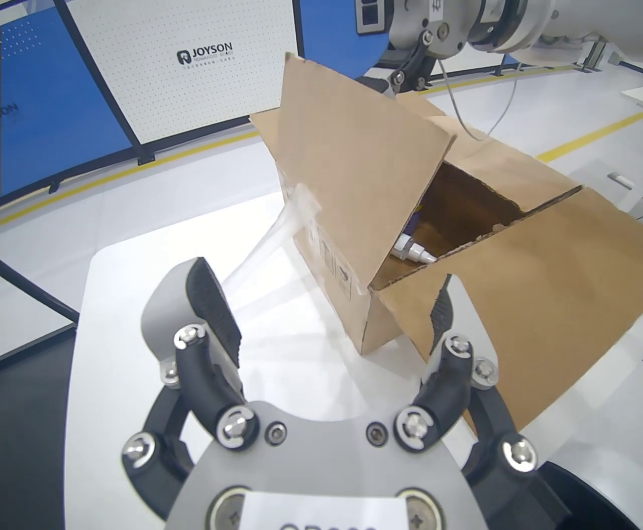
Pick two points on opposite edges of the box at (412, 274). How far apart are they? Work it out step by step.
Physical span ≈ 34.2 cm
Edges: (371, 351), (488, 138)
Span in the image = √((488 - 371)² + (351 - 138)²) = 243 px
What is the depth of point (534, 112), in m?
2.335
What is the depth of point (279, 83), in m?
2.034
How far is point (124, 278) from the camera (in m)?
0.407
